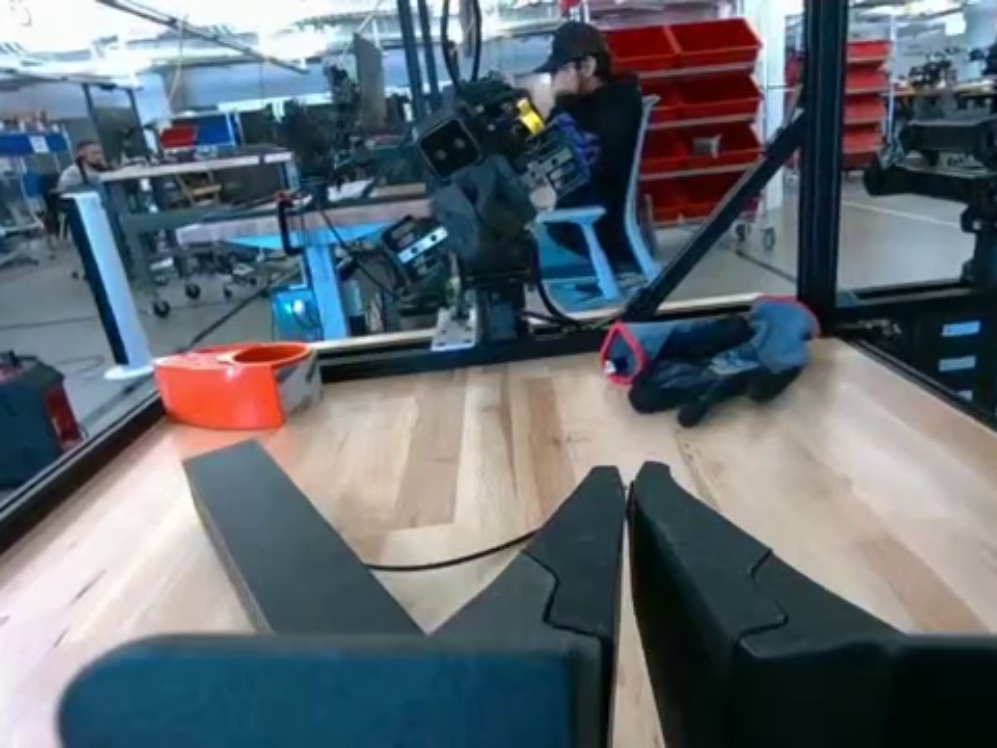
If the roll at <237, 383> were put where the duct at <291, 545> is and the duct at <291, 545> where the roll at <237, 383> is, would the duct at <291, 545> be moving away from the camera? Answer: yes
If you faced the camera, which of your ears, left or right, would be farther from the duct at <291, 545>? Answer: left
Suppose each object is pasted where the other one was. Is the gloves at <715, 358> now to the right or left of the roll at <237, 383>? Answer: left
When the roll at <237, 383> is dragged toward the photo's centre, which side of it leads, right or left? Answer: right
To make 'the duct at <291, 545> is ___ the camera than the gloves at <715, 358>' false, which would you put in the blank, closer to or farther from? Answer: farther from
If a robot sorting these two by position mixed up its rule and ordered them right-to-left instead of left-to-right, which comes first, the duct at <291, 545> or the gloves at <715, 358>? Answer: the gloves
